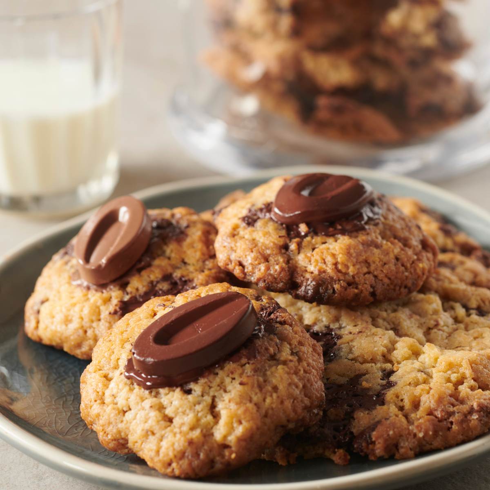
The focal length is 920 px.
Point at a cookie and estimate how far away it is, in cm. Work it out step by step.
Location: (208, 401)
Edge pixels: (82, 414), (321, 373)
Apparent size = √((321 − 82)² + (414 − 373)²) = 242 px
True size ≈ 6.4 cm
Depth = focal length × true size ÷ apparent size = 920 × 6.4 ÷ 242 = 24.3 cm
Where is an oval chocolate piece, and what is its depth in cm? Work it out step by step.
Location: (191, 339)
Edge pixels: (126, 377), (252, 304)
Apparent size = √((252 − 126)² + (377 − 304)²) = 146 px
True size ≈ 3.8 cm
Depth = focal length × true size ÷ apparent size = 920 × 3.8 ÷ 146 = 23.9 cm
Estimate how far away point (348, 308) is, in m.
0.278
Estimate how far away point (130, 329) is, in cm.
26.0
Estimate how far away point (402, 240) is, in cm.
28.6
